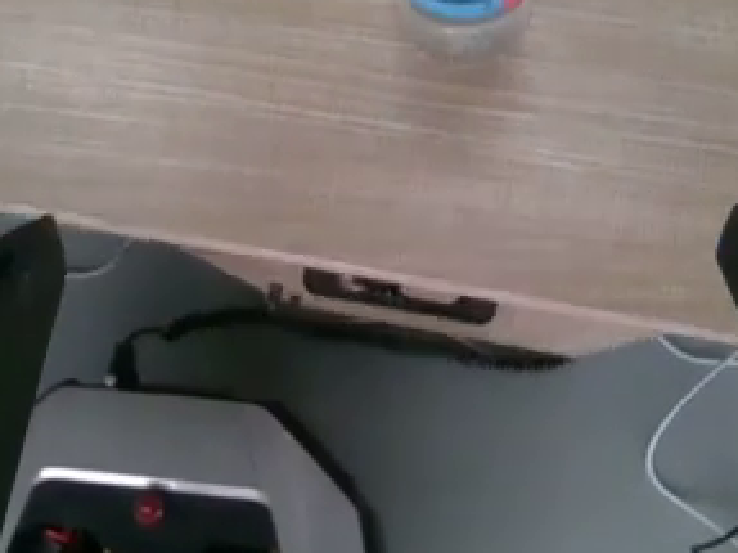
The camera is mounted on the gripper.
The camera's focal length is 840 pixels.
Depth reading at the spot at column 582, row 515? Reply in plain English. Estimated at 1021 mm.
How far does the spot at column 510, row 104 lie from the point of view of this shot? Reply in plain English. I'd estimate 347 mm.
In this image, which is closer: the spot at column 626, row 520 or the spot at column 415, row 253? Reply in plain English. Looks like the spot at column 415, row 253.
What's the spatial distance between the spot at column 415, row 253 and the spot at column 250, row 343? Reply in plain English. Straight line: 759 mm.
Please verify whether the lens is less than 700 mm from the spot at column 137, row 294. no
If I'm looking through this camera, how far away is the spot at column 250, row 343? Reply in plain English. Somewhere near 1074 mm.
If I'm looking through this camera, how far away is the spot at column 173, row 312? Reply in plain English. The spot at column 173, row 312 sits about 1076 mm away.
